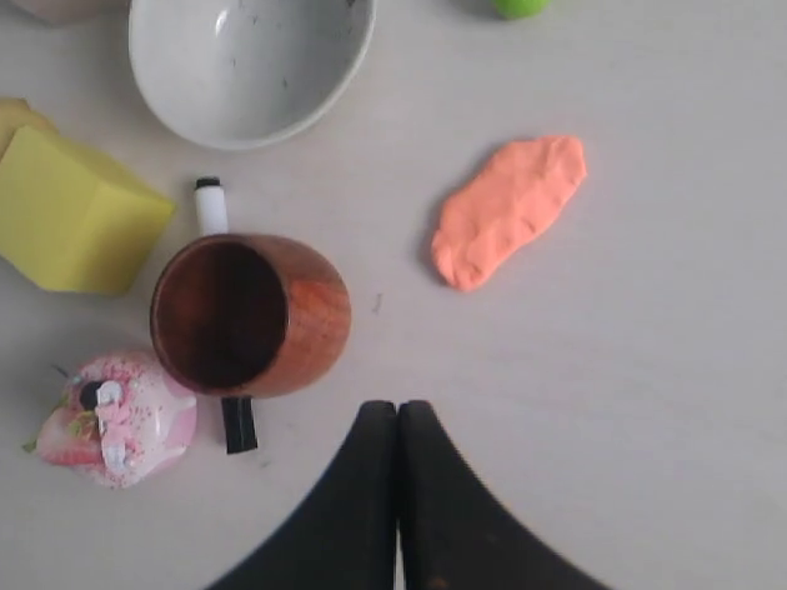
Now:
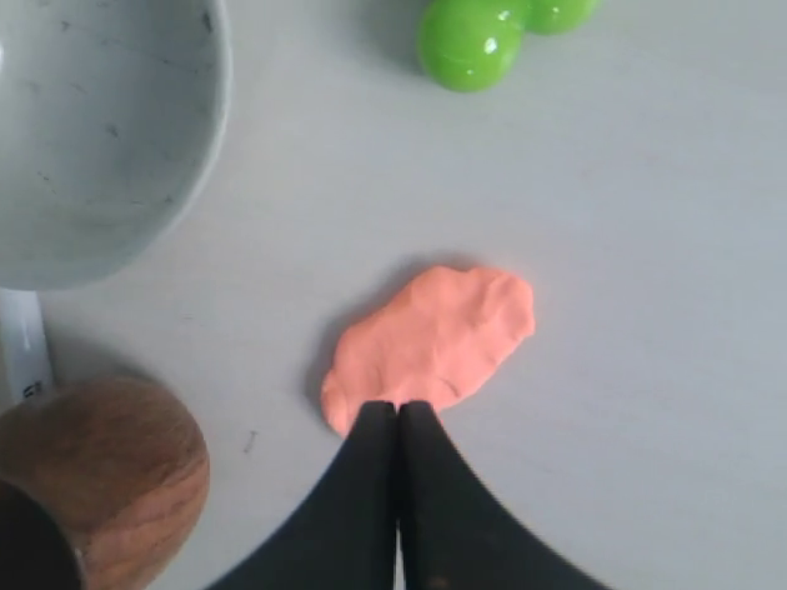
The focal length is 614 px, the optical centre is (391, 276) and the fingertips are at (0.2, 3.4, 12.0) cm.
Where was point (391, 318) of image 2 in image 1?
[480, 182]
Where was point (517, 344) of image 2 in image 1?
[576, 187]
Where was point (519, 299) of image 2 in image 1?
[572, 151]
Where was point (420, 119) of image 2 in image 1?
[493, 48]
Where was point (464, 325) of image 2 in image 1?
[534, 177]
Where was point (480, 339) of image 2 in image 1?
[547, 185]
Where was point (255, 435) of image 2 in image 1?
[381, 297]
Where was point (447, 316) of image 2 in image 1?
[522, 172]
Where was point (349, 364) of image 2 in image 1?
[451, 222]
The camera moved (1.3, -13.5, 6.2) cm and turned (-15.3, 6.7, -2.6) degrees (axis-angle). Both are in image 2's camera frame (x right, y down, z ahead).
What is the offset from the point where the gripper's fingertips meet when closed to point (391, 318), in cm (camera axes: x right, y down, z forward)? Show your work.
In image 1: (480, 182)
Lens distortion: small
Without the rotation = (480, 182) rotated by (15.3, -6.7, 2.6) degrees = (420, 7)
Disparity in y = 7 - 318 = -311 px
Pixels from centre = 7 - 276 = -269 px
Depth = (focal length × move down - pixels from centre × move ahead) / disparity = (614 × (-13.5) - (-269) × 6.2) / (-311) = (-8289 - (-1667.8)) / (-311) = -6621.2 / (-311) = 21.3 cm
Right of the camera = (x - centre x) × depth / focal length = (391 - 391) × 21.3 / 614 = 0.0 cm
Down from the camera = (y - centre y) × depth / focal length = (318 - 276) × 21.3 / 614 = 1.5 cm
Offset = (right, down, depth) - fingertips = (0.0, 1.5, 21.3) - (0.2, 3.4, 12.0) = (-0.2, -1.9, 9.3) cm
Between the fingers? no
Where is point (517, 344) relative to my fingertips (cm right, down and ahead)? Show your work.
In image 1: (576, 187)
Lens distortion: small
Without the rotation = (576, 187) rotated by (15.3, -6.7, 2.6) degrees = (518, 21)
Disparity in y = 21 - 344 = -323 px
Pixels from centre = 21 - 276 = -255 px
Depth = (focal length × move down - pixels from centre × move ahead) / disparity = (614 × (-13.5) - (-255) × 6.2) / (-323) = (-8289 - (-1581)) / (-323) = -6708 / (-323) = 20.8 cm
Right of the camera = (x - centre x) × depth / focal length = (517 - 391) × 20.8 / 614 = 4.3 cm
Down from the camera = (y - centre y) × depth / focal length = (344 - 276) × 20.8 / 614 = 2.3 cm
Offset = (right, down, depth) - fingertips = (4.3, 2.3, 20.8) - (0.2, 3.4, 12.0) = (4.1, -1.1, 8.8) cm
Between the fingers? no
